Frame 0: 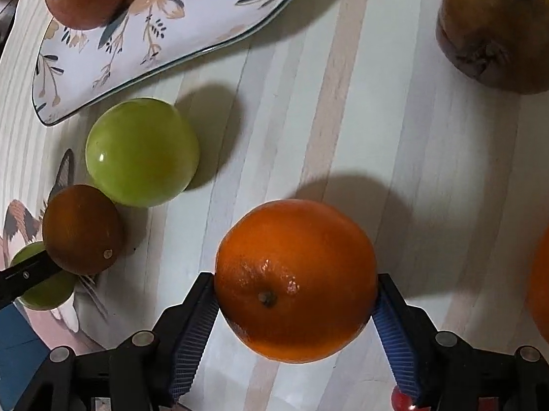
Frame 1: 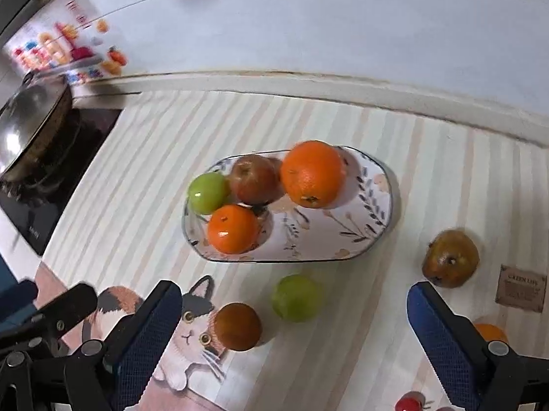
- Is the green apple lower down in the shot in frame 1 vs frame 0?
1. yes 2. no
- 1
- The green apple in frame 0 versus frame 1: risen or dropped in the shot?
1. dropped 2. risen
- 2
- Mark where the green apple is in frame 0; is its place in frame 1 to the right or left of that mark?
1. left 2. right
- 2
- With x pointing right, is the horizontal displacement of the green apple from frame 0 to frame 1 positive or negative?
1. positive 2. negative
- 1
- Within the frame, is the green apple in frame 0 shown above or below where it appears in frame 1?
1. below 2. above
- 2
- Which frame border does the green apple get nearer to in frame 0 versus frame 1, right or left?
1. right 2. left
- 2
